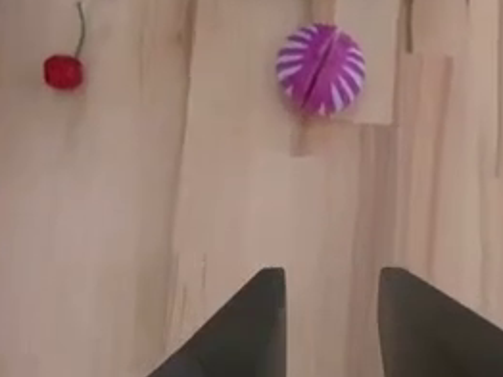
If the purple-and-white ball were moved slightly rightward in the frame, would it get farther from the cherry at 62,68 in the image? yes
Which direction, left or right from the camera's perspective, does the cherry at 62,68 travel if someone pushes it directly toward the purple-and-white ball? right
